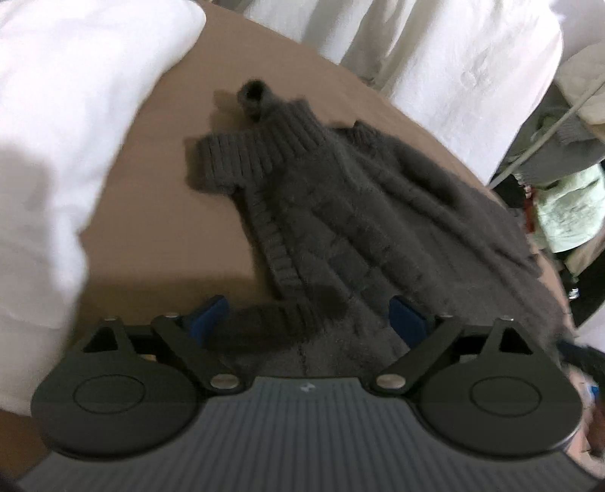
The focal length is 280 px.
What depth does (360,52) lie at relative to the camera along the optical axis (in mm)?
597

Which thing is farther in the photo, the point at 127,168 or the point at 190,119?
the point at 190,119

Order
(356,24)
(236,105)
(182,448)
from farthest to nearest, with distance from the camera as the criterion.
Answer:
1. (356,24)
2. (236,105)
3. (182,448)

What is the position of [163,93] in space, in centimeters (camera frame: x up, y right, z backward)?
(10.6, -10.4, -16.6)

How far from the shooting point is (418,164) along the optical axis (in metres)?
0.285

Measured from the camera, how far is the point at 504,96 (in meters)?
0.577

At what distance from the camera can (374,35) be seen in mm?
548

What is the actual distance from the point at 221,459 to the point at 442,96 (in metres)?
0.784

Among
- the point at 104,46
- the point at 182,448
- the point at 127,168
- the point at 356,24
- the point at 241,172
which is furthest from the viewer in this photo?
the point at 356,24

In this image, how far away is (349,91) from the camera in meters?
0.349

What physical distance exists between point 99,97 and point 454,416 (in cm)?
16.7

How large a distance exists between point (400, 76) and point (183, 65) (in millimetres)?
535

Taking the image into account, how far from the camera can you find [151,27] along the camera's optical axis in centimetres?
11.3

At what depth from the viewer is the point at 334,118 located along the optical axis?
0.275m

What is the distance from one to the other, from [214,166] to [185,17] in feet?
0.429

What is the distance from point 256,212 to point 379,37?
650mm

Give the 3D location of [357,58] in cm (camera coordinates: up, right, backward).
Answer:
(46.7, 13.3, -61.0)

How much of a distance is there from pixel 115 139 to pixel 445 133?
2.557ft

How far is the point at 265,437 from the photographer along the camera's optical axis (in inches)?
1.71

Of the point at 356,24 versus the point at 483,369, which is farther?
the point at 356,24

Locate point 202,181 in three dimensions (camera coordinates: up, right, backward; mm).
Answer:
(33, -60, -151)

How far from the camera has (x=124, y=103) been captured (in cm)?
11.3

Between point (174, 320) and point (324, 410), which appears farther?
point (174, 320)
